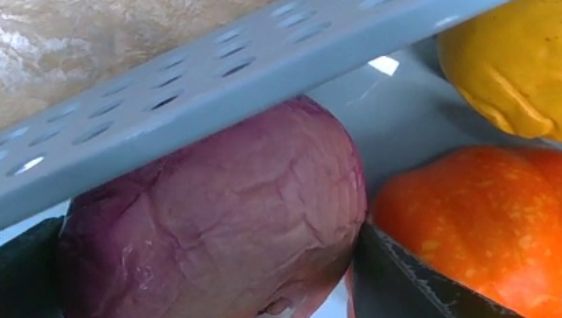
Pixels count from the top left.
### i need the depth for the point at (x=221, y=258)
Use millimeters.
113 mm.

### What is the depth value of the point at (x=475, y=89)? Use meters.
0.142 m.

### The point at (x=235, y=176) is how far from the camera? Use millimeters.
113 mm.

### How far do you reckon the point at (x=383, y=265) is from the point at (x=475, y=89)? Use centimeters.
5.3 cm.

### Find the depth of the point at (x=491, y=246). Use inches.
5.5 in.

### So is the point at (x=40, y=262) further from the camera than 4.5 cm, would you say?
Yes.

